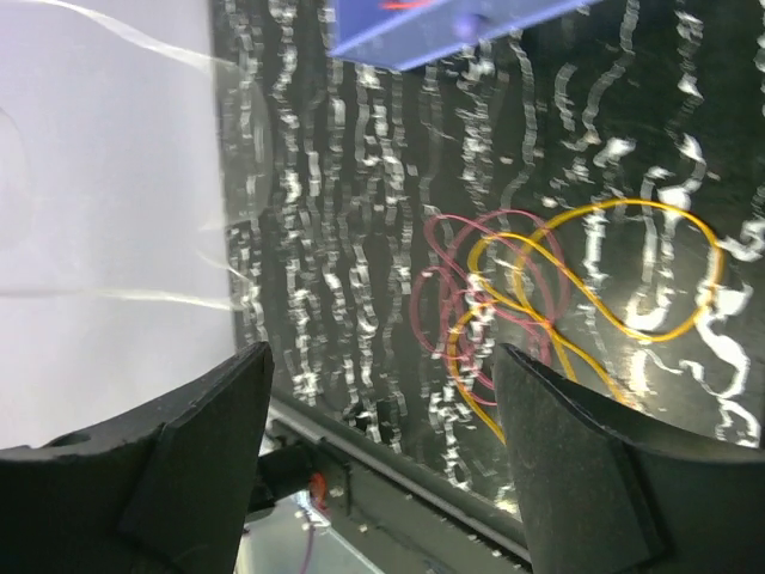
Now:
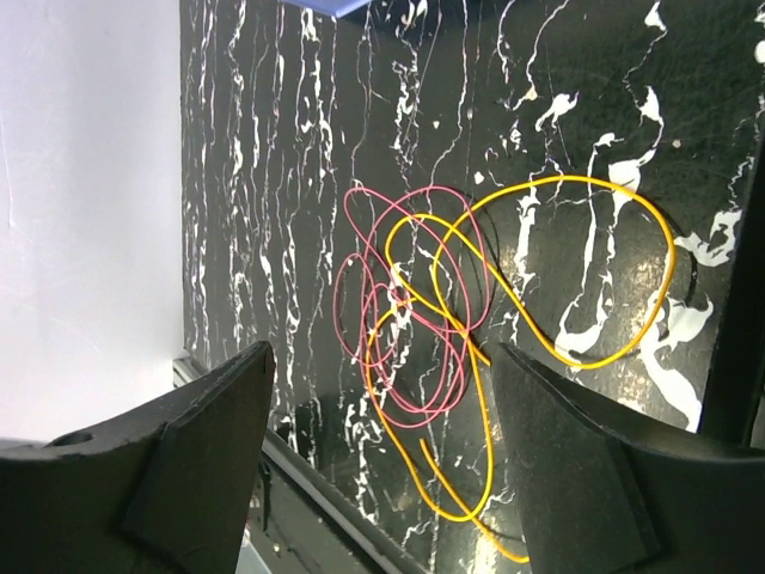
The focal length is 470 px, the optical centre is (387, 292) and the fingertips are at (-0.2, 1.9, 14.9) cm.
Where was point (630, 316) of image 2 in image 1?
[687, 300]
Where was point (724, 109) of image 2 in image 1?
[746, 152]
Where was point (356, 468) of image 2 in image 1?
[444, 446]
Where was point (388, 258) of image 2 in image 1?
[471, 269]
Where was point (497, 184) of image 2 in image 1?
[566, 207]
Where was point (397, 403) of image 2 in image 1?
[486, 386]
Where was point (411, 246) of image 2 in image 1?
[488, 258]
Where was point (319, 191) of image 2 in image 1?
[389, 216]
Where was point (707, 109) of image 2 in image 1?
[733, 152]
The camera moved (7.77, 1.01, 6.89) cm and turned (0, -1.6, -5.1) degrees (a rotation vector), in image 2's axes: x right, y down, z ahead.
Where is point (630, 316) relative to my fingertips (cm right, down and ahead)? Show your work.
Same point in image 1: (687, 300)
Lens distortion: small
Corrected for the turn = (687, 300) rotated by (0, 1.6, 5.1) degrees = (704, 328)
Disparity in x = 704 - 630 = 74 px
Pixels from centre = 704 - 387 = 317 px
Depth = (focal length · move right - pixels from centre · move ahead) / disparity = (470 · 7.77 - 317 · 6.89) / 74 = (3651.9 - 2184.13) / 74 = 1467.77 / 74 = 19.8 cm
Right of the camera = (x - centre x) · depth / focal length = (630 - 387) · 19.8 / 470 = 10.2 cm
Down from the camera = (y - centre y) · depth / focal length = (316 - 292) · 19.8 / 470 = 1.0 cm
From the fingertips = (right, down, depth) - fingertips = (10.2, 1.0, 19.8) - (-0.2, 1.9, 14.9) = (10.4, -0.9, 4.9) cm
Is that point where the fingertips would close? no
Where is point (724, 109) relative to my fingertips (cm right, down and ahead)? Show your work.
Same point in image 1: (746, 152)
Lens distortion: small
Corrected for the turn = (746, 152) rotated by (0, 1.6, 5.1) degrees = (779, 183)
Disparity in y = 183 - 109 = 74 px
Pixels from centre = 183 - 292 = -109 px
Depth = (focal length · move down - pixels from centre · move ahead) / disparity = (470 · 1.01 - (-109) · 6.89) / 74 = (474.7 - (-751.01)) / 74 = 1225.71 / 74 = 16.6 cm
Right of the camera ≈ 12.1 cm
Down from the camera ≈ -6.6 cm
From the fingertips = (right, down, depth) - fingertips = (12.1, -6.6, 16.6) - (-0.2, 1.9, 14.9) = (12.3, -8.5, 1.7) cm
Is that point where the fingertips would close? no
